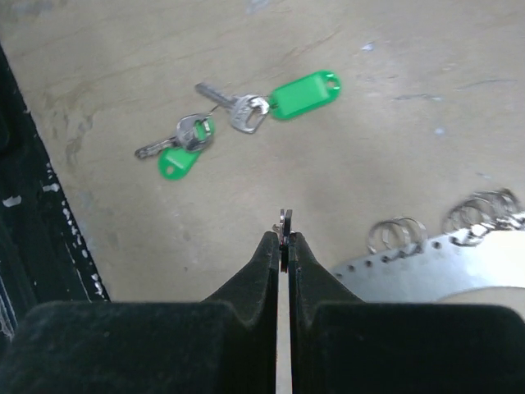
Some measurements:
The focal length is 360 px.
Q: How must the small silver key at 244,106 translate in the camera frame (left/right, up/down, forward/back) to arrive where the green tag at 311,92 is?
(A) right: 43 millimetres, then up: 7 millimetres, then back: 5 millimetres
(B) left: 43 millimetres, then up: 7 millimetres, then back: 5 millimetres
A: A
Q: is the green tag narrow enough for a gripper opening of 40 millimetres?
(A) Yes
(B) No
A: A
